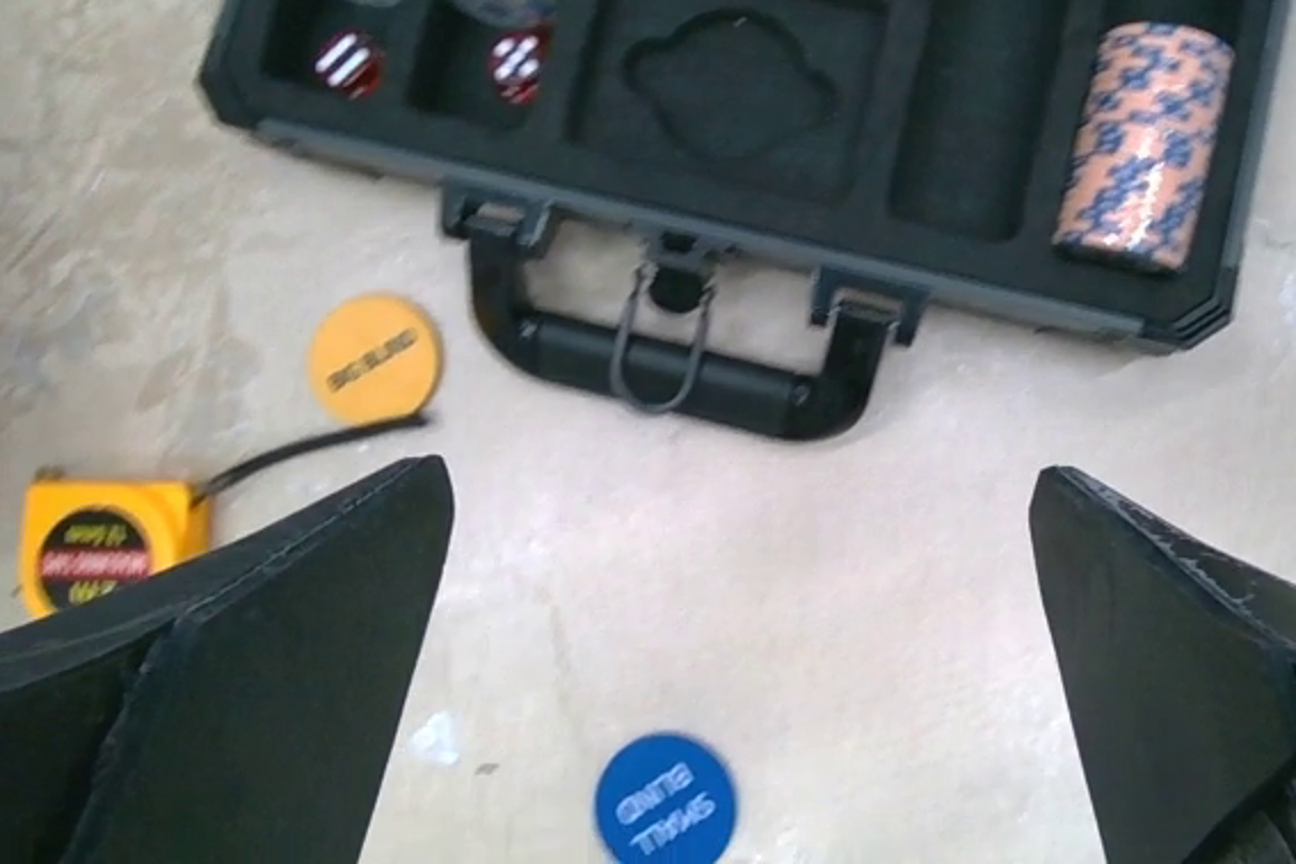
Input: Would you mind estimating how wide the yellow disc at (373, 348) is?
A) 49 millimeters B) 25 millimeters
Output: A
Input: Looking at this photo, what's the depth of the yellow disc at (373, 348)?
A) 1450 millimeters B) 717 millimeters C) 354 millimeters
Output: C
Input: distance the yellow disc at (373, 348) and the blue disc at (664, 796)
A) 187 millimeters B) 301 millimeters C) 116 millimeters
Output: A
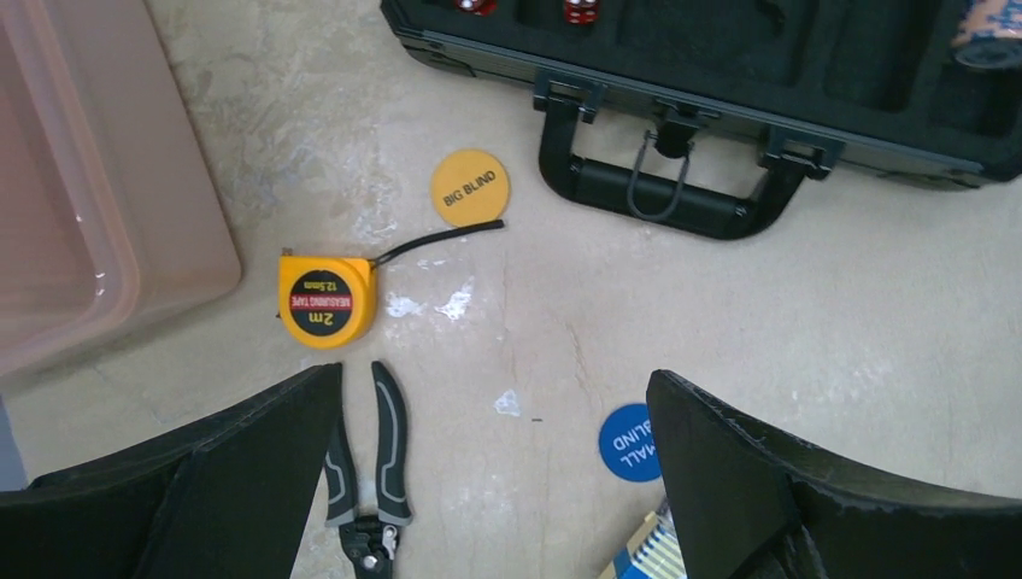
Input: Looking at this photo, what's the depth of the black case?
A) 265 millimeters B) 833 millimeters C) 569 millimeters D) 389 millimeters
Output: A
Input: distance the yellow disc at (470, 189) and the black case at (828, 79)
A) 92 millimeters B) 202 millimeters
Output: B
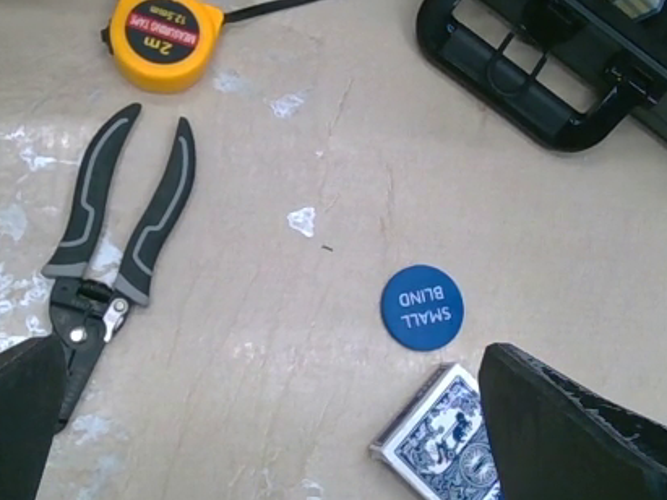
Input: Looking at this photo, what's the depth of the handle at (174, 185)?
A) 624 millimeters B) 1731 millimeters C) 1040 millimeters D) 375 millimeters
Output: D
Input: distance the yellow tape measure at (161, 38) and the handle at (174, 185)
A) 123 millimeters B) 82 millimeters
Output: B
